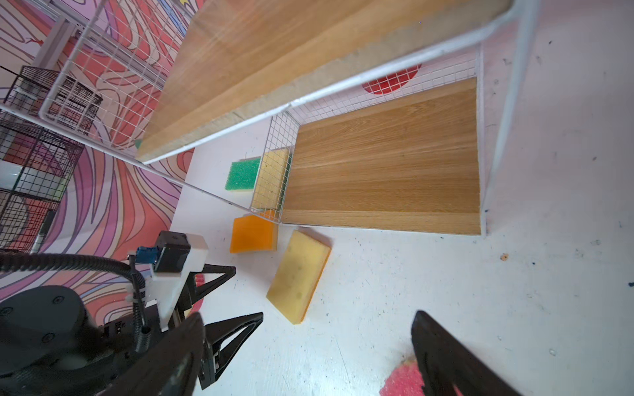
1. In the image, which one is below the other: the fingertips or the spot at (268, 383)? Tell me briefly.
In the image, the spot at (268, 383) is below the fingertips.
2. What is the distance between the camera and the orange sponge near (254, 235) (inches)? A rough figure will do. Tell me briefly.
17 inches or so.
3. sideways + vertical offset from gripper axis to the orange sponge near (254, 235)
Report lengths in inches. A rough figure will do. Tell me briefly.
You'd move 4 inches to the left and 7 inches down.
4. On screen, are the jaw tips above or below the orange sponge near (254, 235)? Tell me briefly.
In the frame, the jaw tips are below the orange sponge near (254, 235).
